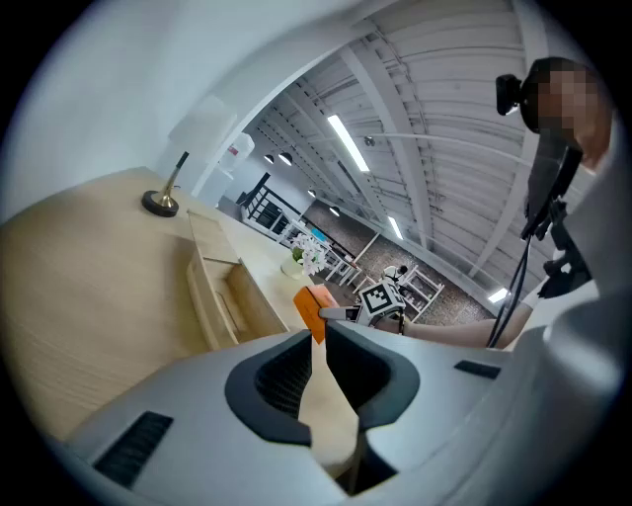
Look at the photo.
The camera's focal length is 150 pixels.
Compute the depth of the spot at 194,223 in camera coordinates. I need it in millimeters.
Around 329 millimeters.
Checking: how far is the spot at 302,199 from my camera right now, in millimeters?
The spot at 302,199 sits about 5049 millimeters away.
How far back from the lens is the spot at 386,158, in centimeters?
About 252 centimeters.
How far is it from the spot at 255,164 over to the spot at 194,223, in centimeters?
My estimate is 550 centimeters.
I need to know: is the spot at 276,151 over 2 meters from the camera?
Yes
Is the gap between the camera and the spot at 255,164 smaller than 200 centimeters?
No
